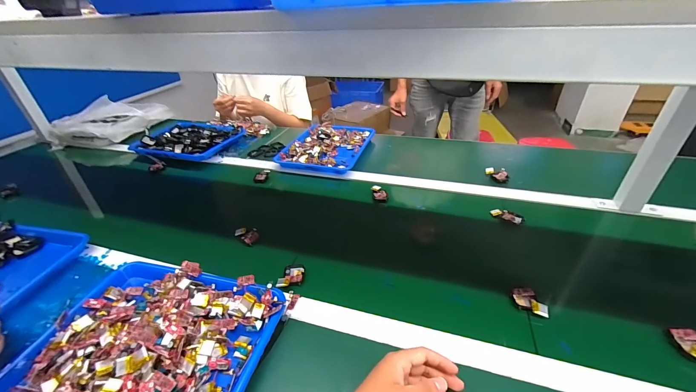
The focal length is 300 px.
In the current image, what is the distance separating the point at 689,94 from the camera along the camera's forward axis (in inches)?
19.97

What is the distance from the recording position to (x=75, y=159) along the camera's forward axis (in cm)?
112.2

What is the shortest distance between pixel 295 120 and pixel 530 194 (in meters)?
0.862

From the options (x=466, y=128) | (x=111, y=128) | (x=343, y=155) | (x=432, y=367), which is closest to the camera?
(x=432, y=367)

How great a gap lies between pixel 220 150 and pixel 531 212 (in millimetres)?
926

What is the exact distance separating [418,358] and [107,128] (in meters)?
1.199

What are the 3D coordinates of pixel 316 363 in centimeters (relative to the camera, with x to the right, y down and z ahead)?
(-4.7, 25.3, 45.1)

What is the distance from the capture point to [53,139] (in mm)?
1033

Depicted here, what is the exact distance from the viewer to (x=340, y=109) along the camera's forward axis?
246.4 cm

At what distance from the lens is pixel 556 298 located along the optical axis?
2.723ft

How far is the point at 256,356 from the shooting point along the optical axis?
39.8 centimetres

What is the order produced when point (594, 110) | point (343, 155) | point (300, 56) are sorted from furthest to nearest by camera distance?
1. point (594, 110)
2. point (343, 155)
3. point (300, 56)

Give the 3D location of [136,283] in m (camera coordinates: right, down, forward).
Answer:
(-0.387, 0.159, 0.545)

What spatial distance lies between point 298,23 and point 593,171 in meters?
1.555

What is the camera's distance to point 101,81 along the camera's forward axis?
1.362m

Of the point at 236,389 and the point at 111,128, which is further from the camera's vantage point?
the point at 111,128

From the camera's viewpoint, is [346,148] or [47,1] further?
[346,148]

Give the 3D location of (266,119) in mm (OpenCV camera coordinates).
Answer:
(-315, -299, 1158)

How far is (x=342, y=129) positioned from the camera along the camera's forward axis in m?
1.042

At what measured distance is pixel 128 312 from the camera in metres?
0.440

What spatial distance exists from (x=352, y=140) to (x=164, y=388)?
0.791 m

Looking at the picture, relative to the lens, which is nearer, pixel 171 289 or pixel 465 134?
pixel 171 289

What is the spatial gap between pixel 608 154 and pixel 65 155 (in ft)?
7.053
